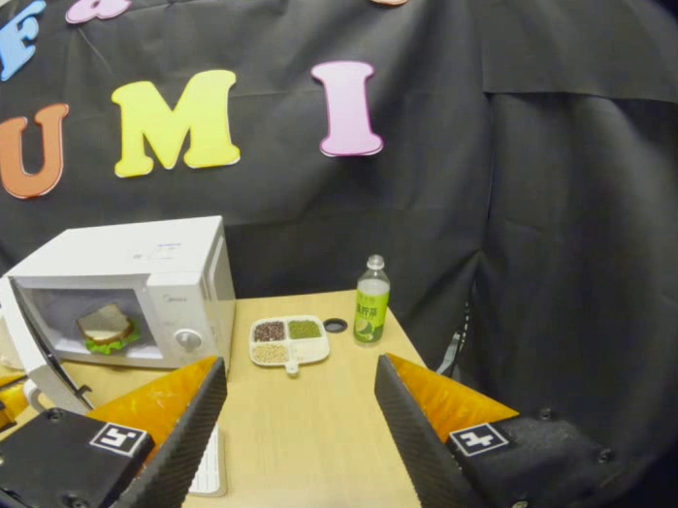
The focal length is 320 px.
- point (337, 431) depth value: 40 cm
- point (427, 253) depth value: 98 cm
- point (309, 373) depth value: 53 cm
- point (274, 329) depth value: 64 cm
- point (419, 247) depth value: 96 cm
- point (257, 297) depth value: 92 cm
